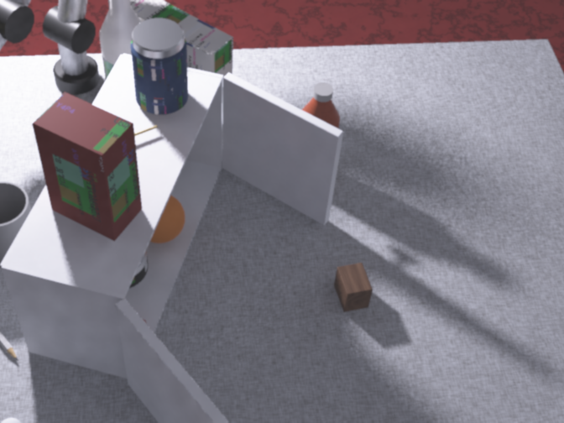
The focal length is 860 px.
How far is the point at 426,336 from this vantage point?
1.277m

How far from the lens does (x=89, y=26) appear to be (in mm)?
1469

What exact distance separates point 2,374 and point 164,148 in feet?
1.272

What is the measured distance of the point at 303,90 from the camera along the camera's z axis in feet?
5.228

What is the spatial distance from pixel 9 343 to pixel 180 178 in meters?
0.391

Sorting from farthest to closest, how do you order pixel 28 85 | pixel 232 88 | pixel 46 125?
pixel 28 85
pixel 232 88
pixel 46 125

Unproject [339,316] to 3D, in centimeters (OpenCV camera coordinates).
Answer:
(8.6, 15.7, 128.8)

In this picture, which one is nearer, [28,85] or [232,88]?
[232,88]

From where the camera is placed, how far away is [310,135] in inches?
49.89

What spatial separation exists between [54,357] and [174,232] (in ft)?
0.838

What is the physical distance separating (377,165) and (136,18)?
0.472 meters

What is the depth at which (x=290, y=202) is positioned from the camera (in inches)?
55.35

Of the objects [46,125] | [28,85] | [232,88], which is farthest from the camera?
[28,85]

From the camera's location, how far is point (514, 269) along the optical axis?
4.474 feet

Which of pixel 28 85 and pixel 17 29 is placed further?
pixel 28 85

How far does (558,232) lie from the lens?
1416 millimetres

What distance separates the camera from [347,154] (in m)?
1.499

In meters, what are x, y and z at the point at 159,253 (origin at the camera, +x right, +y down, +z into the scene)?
(-0.191, 0.064, 1.334)

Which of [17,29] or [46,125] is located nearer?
[46,125]

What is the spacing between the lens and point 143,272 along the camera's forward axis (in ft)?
4.215

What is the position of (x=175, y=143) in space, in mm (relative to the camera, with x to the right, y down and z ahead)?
(-149, -95, 1206)

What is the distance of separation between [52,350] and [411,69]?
2.825 feet

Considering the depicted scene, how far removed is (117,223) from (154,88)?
0.725 feet
